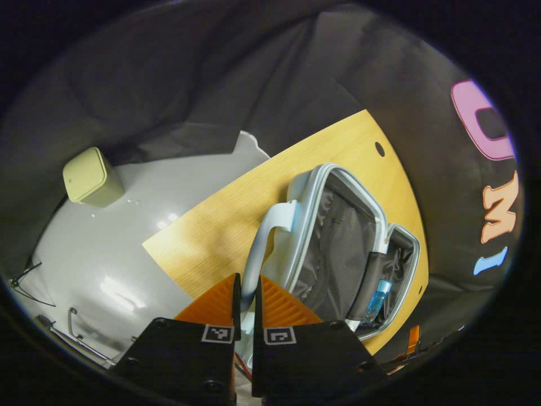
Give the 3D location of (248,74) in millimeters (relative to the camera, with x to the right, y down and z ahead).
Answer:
(-66, -550, 514)

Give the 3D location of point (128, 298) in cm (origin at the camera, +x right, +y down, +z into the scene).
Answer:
(-74.0, 58.4, 60.2)

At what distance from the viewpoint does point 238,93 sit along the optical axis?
1.995 feet

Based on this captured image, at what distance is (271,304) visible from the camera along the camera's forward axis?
9.8 cm

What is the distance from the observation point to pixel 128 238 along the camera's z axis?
26.75 inches

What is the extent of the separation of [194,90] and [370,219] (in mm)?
669

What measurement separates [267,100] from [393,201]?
0.74 m

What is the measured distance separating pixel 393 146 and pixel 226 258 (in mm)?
705

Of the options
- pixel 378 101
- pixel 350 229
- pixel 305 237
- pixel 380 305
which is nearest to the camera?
pixel 305 237

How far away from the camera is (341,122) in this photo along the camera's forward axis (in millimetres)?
403

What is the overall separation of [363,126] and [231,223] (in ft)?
1.67

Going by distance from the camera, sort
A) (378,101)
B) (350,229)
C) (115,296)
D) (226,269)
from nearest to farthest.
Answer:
(226,269), (350,229), (378,101), (115,296)

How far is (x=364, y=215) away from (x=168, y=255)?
319 mm

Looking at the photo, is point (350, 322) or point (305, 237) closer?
point (305, 237)

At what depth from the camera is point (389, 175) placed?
0.48 metres

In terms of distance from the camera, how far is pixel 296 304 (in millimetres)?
97

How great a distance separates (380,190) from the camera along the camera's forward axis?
43.1cm

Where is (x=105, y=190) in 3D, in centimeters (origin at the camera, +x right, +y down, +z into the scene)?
(-65.8, -6.3, 49.6)

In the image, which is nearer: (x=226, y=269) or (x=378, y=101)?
(x=226, y=269)

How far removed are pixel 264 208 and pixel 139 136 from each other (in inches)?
26.24

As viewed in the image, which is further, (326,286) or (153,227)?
(153,227)

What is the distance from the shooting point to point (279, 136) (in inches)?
36.15

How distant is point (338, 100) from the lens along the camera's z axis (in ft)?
1.86
